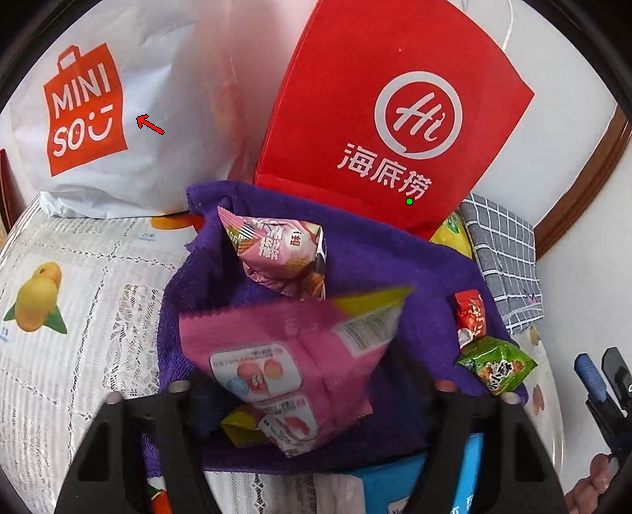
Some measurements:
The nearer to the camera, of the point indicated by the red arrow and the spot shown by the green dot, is the point indicated by the red arrow.
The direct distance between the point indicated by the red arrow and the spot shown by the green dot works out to 0.249 metres.
